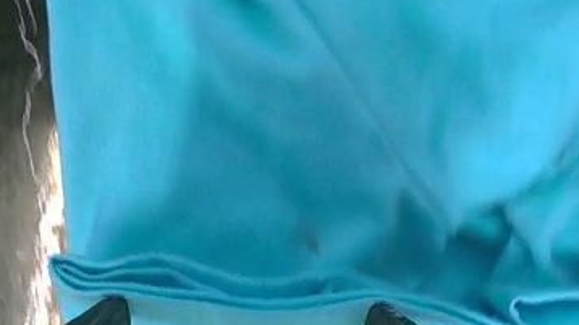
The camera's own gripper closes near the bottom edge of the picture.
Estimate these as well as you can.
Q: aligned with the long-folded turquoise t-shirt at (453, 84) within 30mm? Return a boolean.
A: False
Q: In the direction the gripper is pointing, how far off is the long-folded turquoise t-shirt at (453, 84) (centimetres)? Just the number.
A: 4
